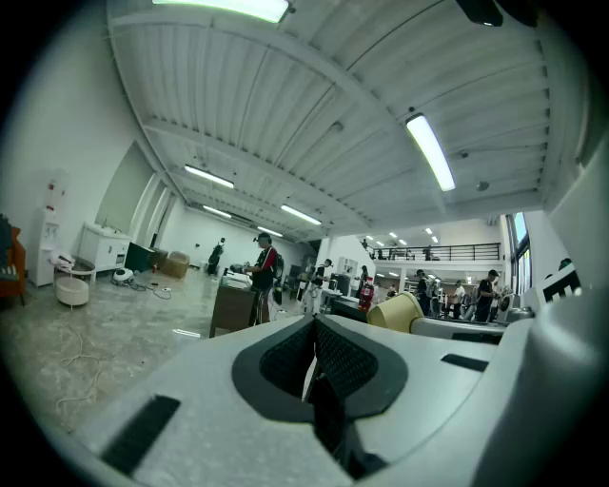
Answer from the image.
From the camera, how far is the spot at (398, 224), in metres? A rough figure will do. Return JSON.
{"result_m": 3.0}
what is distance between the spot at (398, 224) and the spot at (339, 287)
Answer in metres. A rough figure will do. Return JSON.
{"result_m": 2.3}
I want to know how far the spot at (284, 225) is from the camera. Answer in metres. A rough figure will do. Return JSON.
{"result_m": 5.6}
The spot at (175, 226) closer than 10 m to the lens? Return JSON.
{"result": true}
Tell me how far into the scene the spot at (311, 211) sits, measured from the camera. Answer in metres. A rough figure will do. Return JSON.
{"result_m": 4.1}
